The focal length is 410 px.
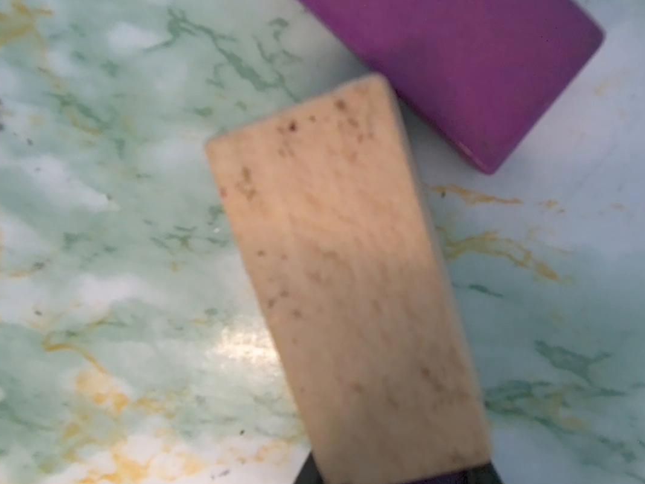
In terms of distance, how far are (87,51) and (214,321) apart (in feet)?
0.213

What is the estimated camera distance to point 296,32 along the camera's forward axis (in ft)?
0.293

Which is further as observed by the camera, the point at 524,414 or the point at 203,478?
the point at 203,478

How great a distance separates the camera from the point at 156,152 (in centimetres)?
10.1

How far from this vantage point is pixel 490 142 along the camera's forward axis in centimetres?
7.1

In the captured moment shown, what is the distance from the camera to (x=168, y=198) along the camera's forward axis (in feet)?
0.337

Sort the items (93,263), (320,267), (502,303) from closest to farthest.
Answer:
(320,267), (502,303), (93,263)

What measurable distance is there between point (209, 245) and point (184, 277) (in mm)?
10

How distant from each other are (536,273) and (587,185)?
0.021 m

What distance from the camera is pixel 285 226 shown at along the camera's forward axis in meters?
0.068

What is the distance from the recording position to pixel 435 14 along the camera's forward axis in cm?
7.0

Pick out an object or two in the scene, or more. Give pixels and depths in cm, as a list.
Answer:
- tan block [343, 284]: 6.8 cm

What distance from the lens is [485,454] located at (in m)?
0.066

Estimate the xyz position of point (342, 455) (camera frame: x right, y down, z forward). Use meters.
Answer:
(0.004, 0.035, 0.072)

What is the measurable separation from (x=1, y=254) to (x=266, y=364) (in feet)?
0.239

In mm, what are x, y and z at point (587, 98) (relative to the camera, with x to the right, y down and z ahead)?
(56, -28, 78)

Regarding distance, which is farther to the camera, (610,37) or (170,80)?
(170,80)

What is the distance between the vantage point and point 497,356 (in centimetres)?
9.1
